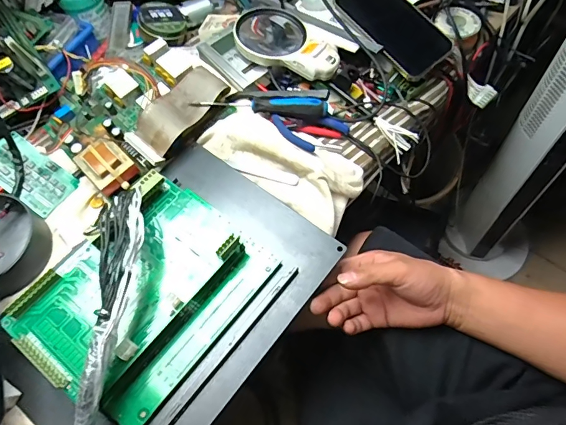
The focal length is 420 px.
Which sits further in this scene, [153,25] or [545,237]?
[545,237]

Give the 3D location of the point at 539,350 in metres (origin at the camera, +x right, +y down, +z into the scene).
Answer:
(0.251, 0.135, 0.403)

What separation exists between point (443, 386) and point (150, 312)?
0.32m

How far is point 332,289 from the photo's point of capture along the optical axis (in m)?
0.46

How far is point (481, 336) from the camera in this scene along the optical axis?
435mm

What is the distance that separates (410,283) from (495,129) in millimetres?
945

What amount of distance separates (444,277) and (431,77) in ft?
0.96

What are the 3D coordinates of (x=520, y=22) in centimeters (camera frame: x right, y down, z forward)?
(38.6, -30.8, 66.9)

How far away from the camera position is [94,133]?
20.35 inches

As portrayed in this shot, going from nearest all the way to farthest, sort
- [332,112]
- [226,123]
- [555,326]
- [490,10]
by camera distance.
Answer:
[555,326] < [226,123] < [332,112] < [490,10]

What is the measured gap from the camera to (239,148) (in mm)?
497

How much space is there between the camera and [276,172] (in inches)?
19.18

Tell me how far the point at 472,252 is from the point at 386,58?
736mm

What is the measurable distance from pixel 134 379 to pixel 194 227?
0.15 m

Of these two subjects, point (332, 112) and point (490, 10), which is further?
point (490, 10)

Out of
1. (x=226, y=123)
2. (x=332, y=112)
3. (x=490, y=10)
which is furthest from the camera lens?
(x=490, y=10)

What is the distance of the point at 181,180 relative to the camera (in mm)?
481

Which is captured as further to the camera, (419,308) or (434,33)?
(434,33)

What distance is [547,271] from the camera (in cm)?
112.3

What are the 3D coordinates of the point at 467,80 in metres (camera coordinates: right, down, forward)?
(0.260, -0.185, 0.583)

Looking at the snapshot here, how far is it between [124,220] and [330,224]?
21.2 cm

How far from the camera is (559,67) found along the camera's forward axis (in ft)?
2.94

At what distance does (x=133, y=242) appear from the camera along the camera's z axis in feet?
1.22
